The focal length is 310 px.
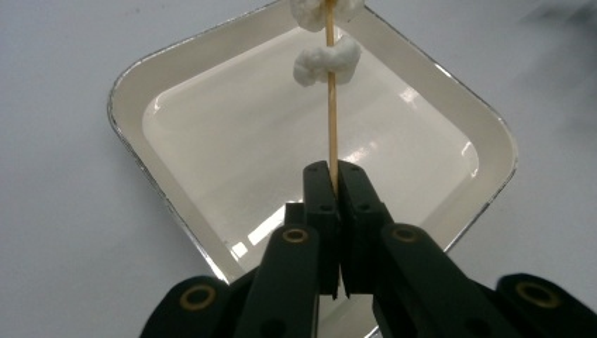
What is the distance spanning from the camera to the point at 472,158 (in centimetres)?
16.0

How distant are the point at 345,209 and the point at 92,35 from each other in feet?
0.57

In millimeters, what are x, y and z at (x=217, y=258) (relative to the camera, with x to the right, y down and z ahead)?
(-31, 34, 116)

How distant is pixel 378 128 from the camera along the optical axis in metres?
0.16

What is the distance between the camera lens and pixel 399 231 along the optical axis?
0.229ft

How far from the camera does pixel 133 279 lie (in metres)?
0.12

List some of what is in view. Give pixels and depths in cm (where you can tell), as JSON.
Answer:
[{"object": "thin wooden skewer", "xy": [331, 120]}, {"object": "white square tray", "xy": [133, 90], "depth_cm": 13.9}]

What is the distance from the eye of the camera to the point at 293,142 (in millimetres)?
150

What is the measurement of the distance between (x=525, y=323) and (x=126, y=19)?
21.9 centimetres

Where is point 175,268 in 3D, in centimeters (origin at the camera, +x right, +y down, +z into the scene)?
(-4.9, 3.9, 12.0)

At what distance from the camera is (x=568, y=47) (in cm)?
21.9

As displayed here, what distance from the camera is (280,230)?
0.07 meters

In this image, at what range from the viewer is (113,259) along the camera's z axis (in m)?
0.12

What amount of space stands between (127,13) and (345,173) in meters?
0.17

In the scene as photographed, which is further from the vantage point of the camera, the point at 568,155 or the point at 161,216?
the point at 568,155

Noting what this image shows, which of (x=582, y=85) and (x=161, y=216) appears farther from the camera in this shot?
(x=582, y=85)

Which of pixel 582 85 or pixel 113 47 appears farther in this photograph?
pixel 582 85

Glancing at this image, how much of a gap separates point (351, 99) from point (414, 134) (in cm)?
3.9
